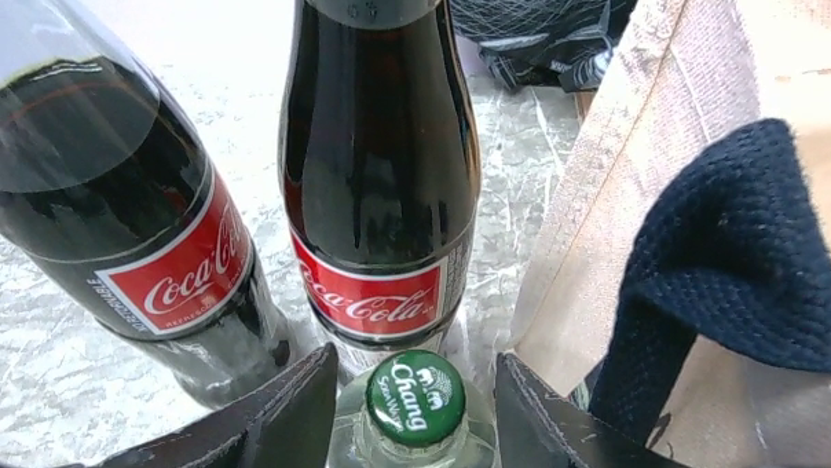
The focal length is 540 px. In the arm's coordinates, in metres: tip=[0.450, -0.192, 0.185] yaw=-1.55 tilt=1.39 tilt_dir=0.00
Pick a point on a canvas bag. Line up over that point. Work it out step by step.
Canvas bag: pixel (731, 46)
Spot straight below the gripper: (415, 362)
Gap right in the image ≈ 0.049 m
Gap up in the image ≈ 0.026 m
Image right, in the arm's axes = (cos(yaw), sin(yaw)) = (cos(-1.55), sin(-1.55)) = (0.021, -1.000)
Image up, in the arm's axes = (-sin(yaw), cos(yaw)) = (1.000, 0.021)
Move = gap right * image right + gap up * image up = 0.049 * (0.021, -1.000) + 0.026 * (1.000, 0.021) = (0.027, -0.048) m
New position = tip + move = (0.450, -0.192) + (0.027, -0.048) = (0.477, -0.240) m
Length of the move = sqrt(0.027^2 + (-0.048)^2) = 0.055 m
Already lined up (within 0.02 m)? 0.055 >= 0.02, so no
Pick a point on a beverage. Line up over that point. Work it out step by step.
Beverage: pixel (379, 146)
Spot straight below the gripper: (415, 362)
Gap right in the image ≈ -0.012 m
Gap up in the image ≈ 0.035 m
Image right, in the arm's axes = (cos(yaw), sin(yaw)) = (cos(-1.55), sin(-1.55)) = (0.021, -1.000)
Image up, in the arm's axes = (-sin(yaw), cos(yaw)) = (1.000, 0.021)
Move = gap right * image right + gap up * image up = -0.012 * (0.021, -1.000) + 0.035 * (1.000, 0.021) = (0.035, 0.013) m
New position = tip + move = (0.450, -0.192) + (0.035, 0.013) = (0.485, -0.179) m
Length of the move = sqrt(0.035^2 + 0.013^2) = 0.037 m
Already lined up (within 0.02 m)? 0.037 >= 0.02, so no
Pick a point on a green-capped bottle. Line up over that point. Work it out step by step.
Green-capped bottle: pixel (413, 452)
Spot straight below the gripper: (415, 362)
Gap right in the image ≈ 0.002 m
Gap up in the image ≈ -0.023 m
Image right, in the arm's axes = (cos(yaw), sin(yaw)) = (cos(-1.55), sin(-1.55)) = (0.021, -1.000)
Image up, in the arm's axes = (-sin(yaw), cos(yaw)) = (1.000, 0.021)
Move = gap right * image right + gap up * image up = 0.002 * (0.021, -1.000) + (-0.023) * (1.000, 0.021) = (-0.023, -0.002) m
New position = tip + move = (0.450, -0.192) + (-0.023, -0.002) = (0.427, -0.194) m
Length of the move = sqrt((-0.023)^2 + (-0.002)^2) = 0.023 m
Already lined up (within 0.02 m)? 0.023 >= 0.02, so no
